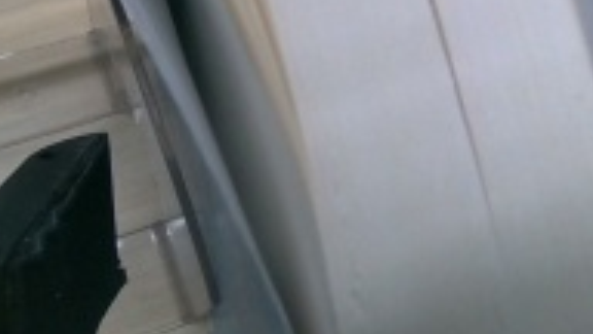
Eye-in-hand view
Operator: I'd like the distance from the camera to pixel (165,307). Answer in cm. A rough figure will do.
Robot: 29 cm
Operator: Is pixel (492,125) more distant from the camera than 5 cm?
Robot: yes
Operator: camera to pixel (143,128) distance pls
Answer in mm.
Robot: 304 mm
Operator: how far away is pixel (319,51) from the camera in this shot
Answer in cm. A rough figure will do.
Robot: 8 cm
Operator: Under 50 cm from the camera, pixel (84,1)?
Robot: yes
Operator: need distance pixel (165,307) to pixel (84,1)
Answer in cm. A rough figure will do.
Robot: 15 cm
